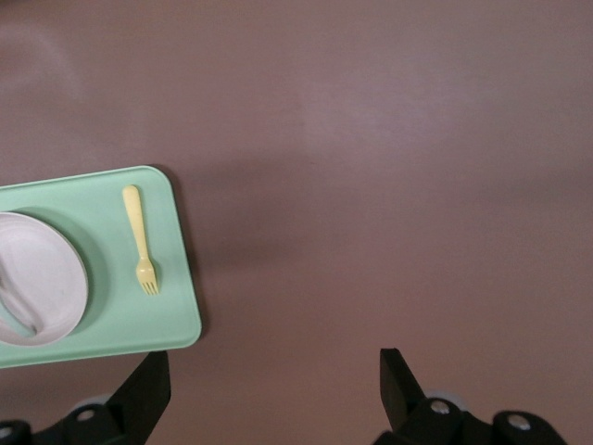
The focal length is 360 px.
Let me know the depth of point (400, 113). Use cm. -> Somewhere near 45.0 cm.
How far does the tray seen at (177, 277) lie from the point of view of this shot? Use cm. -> Looks like 50.5 cm.
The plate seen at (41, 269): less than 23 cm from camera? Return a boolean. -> false
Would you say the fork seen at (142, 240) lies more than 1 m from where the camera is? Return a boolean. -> false
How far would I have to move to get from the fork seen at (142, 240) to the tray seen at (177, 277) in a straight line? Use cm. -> Around 7.0 cm.
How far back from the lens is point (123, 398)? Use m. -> It's roughly 0.114 m from the lens.
